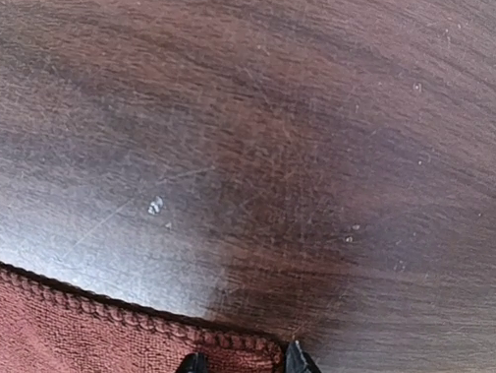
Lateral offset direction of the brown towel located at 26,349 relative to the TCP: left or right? left
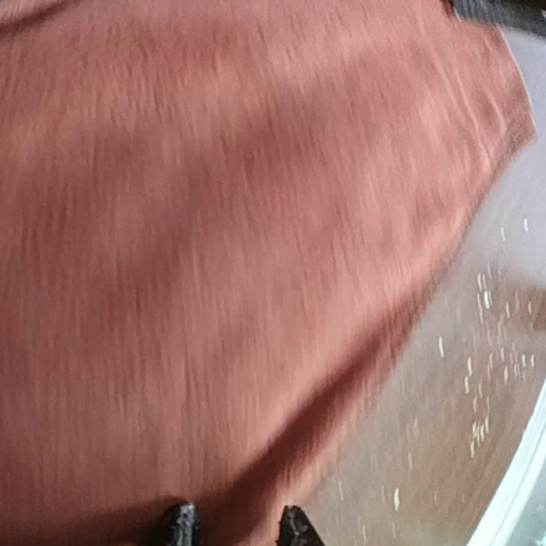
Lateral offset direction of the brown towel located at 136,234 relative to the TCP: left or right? left
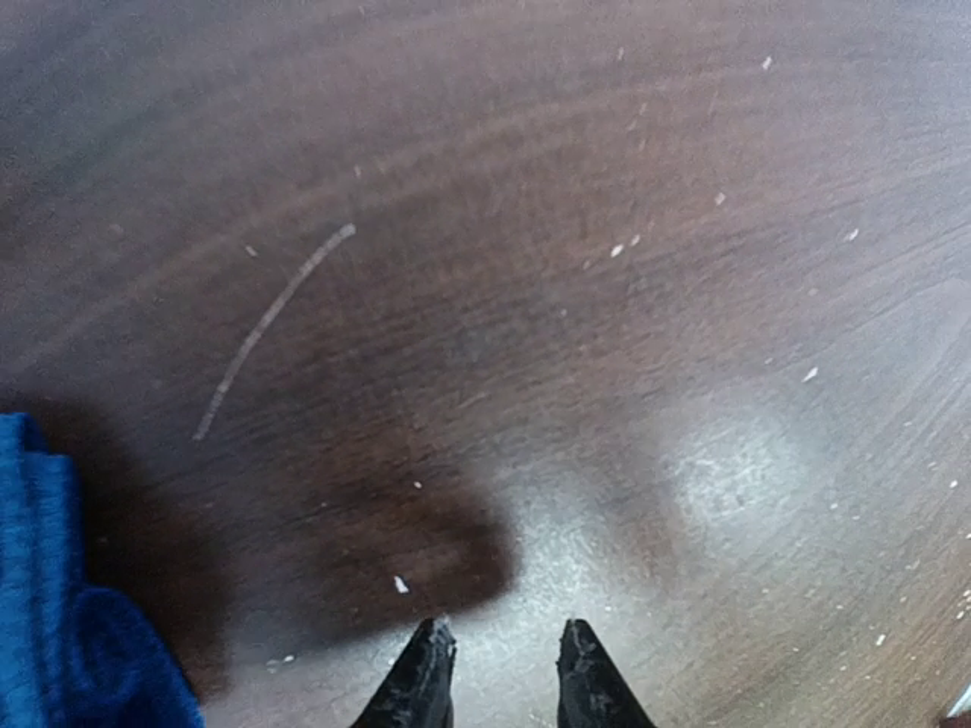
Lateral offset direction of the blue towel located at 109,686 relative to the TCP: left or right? left
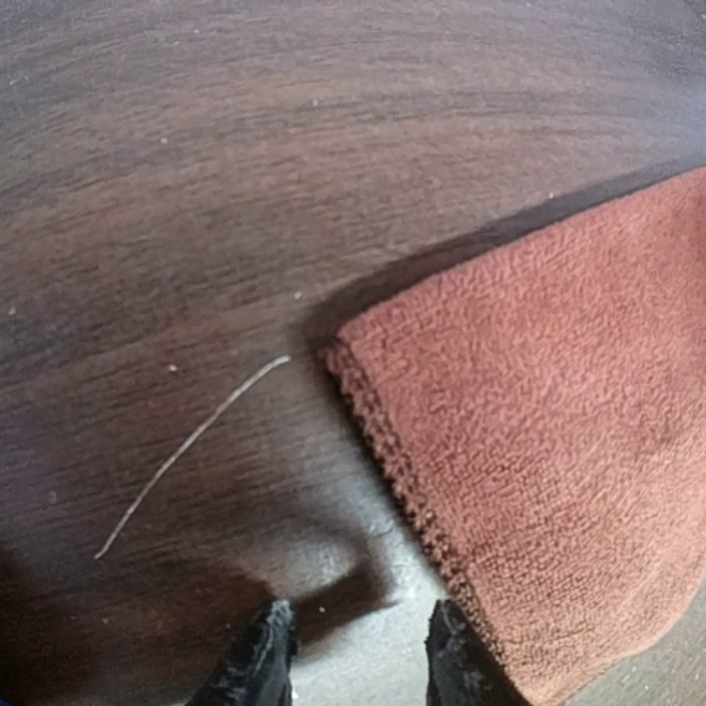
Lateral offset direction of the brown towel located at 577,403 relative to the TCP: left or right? right
